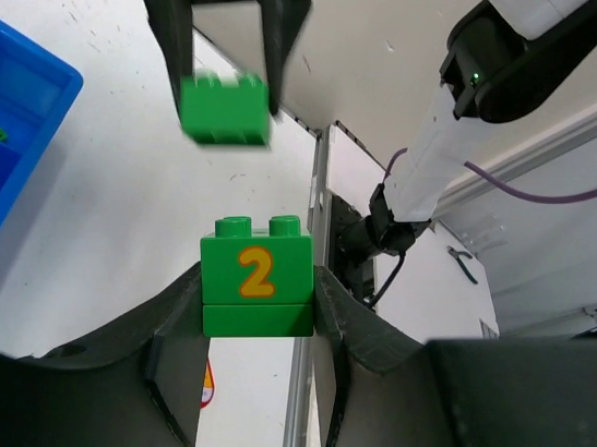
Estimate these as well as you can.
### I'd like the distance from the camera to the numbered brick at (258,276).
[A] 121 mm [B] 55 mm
[A] 121 mm

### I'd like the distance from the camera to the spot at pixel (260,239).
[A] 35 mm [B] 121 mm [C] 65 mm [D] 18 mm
[B] 121 mm

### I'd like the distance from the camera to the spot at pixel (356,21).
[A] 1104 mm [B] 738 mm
[B] 738 mm

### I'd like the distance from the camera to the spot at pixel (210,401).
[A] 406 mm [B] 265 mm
[A] 406 mm

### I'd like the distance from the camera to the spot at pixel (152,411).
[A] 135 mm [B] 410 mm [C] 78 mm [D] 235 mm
[C] 78 mm

